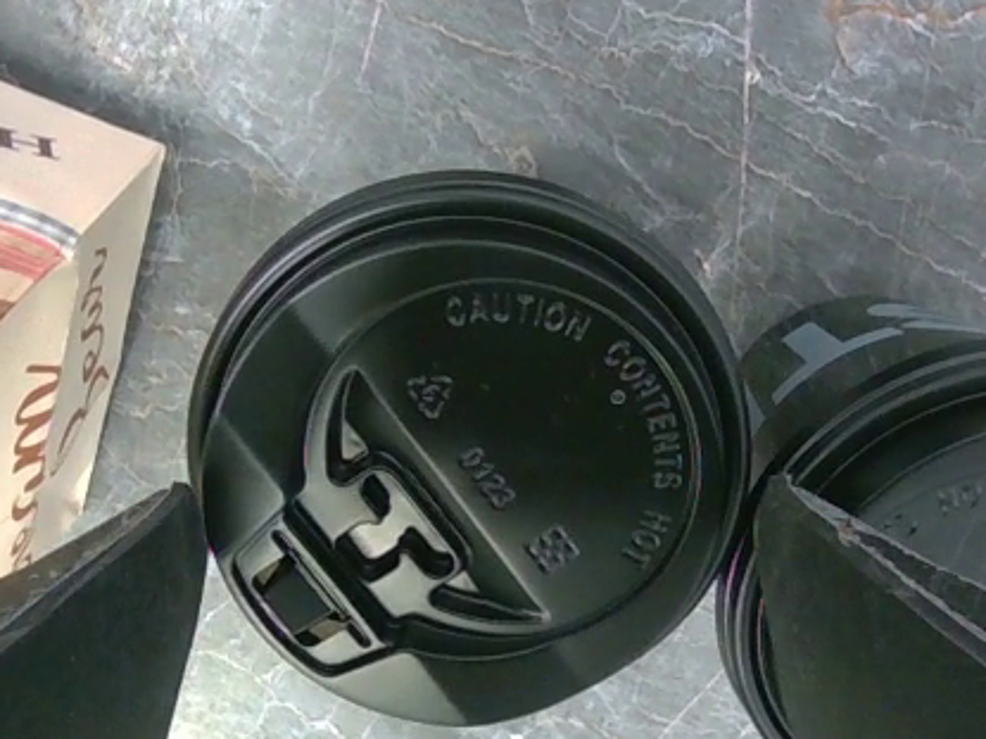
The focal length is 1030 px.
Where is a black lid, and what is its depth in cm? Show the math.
Position in the image: (469, 419)
Edge pixels: (401, 178), (539, 709)
Size in pixels = √((539 - 401)² + (709 - 178)²) = 549 px
Actual size ≈ 8.7 cm
Depth = focal length × actual size / size in pixels = 1030 × 8.7 / 549 = 16.3 cm
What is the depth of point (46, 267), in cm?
17.4
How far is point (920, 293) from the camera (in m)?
0.247
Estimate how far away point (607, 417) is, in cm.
15.1
